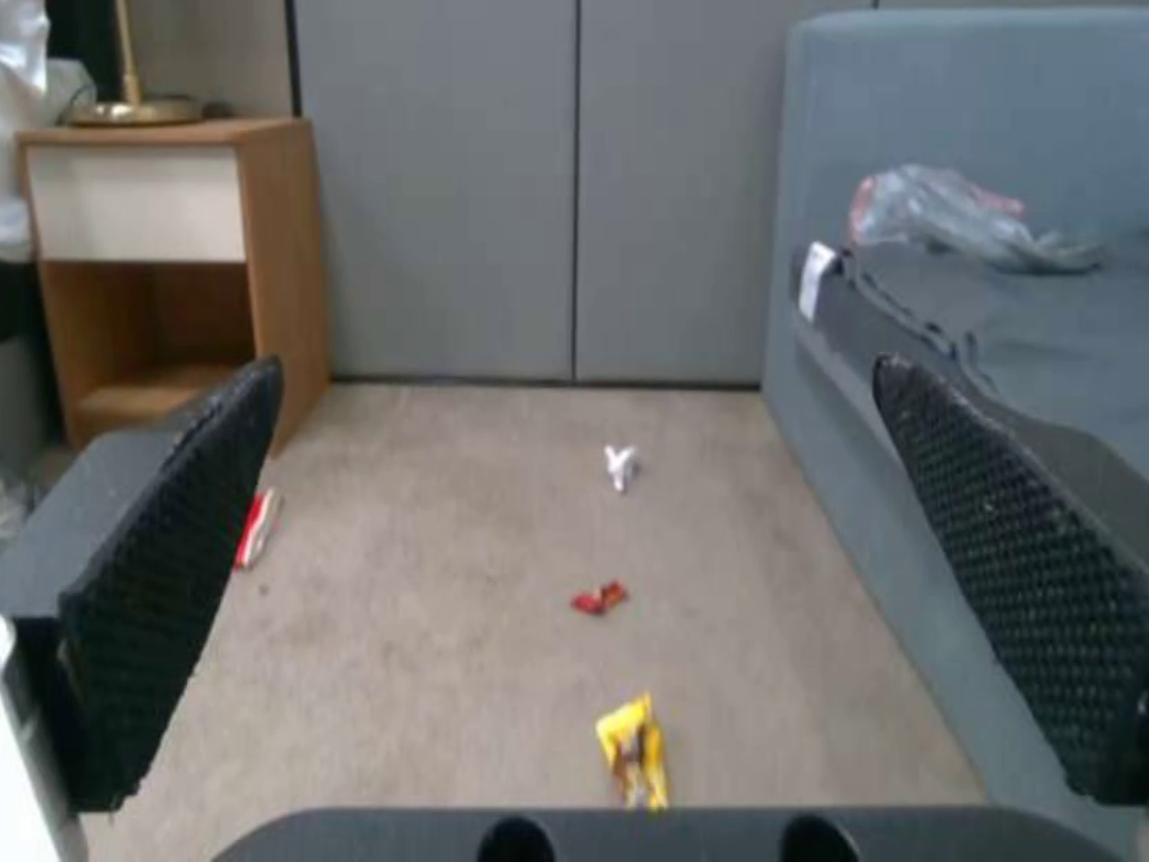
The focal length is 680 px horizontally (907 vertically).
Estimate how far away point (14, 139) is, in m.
1.12
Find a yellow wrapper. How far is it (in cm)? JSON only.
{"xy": [628, 732], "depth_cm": 69.6}
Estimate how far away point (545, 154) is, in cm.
142.2
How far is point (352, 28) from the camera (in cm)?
137.4
